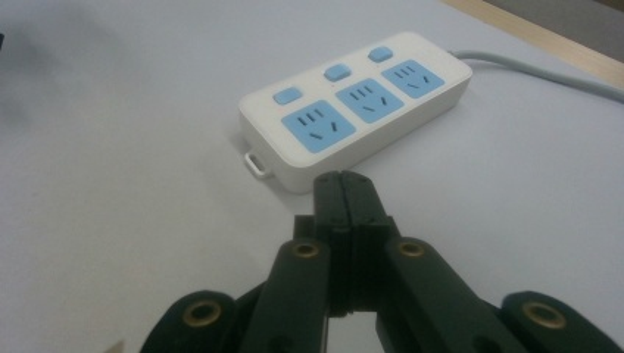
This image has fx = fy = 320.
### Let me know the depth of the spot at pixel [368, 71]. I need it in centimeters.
23.0 cm.

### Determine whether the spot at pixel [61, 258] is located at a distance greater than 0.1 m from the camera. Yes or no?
Yes.

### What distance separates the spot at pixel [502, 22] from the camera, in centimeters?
37.9 cm.

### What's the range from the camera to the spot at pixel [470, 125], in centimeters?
24.6 cm.

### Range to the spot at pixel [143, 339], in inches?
5.8 in.

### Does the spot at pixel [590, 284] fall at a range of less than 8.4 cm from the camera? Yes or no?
No.

